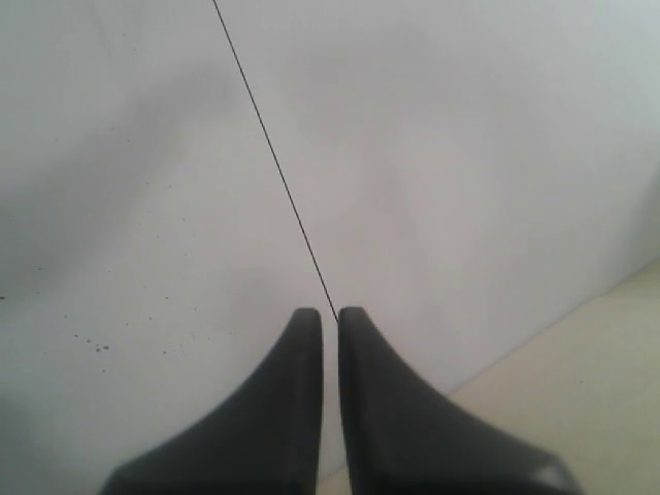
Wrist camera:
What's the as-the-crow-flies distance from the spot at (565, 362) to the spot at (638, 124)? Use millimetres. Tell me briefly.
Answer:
Straight line: 515 mm.
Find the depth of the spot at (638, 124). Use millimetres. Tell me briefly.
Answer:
Roughly 1026 mm from the viewpoint.
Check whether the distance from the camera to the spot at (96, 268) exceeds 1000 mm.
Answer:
no
